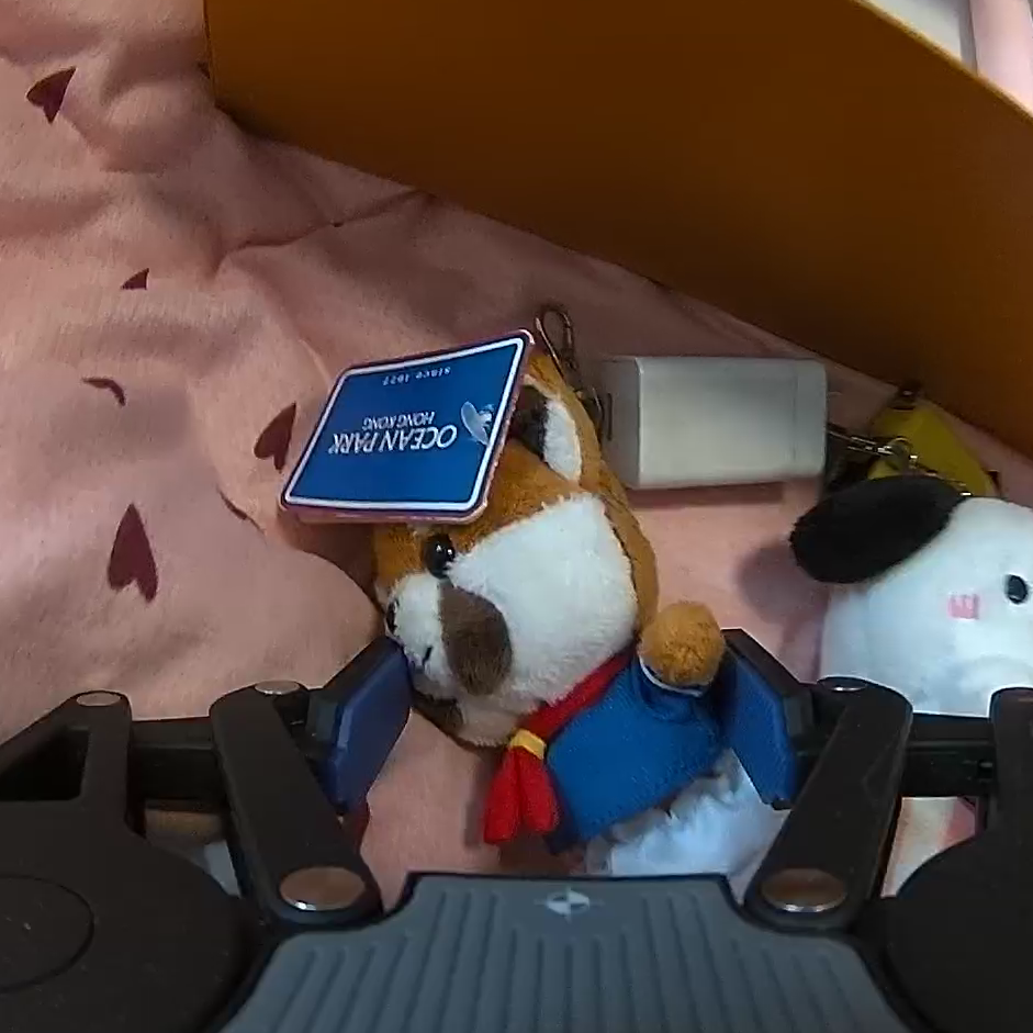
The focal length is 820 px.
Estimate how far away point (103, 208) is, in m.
0.16
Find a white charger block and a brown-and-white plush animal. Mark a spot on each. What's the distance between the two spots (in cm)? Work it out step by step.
White charger block: pixel (717, 426), depth ≈ 20.1 cm
Brown-and-white plush animal: pixel (552, 602), depth ≈ 13.9 cm
Gap across the image ≈ 5.1 cm
Depth gap = 20.1 - 13.9 = 6.2 cm
Straight-line distance = sqrt(gap across the image^2 + depth gap^2) = sqrt(5.1^2 + 6.2^2) = 8.0 cm
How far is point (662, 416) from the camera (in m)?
0.20
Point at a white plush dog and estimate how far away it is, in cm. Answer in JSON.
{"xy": [969, 602], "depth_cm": 16.7}
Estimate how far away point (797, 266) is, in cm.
19.1
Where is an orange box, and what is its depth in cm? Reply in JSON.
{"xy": [673, 86], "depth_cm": 14.3}
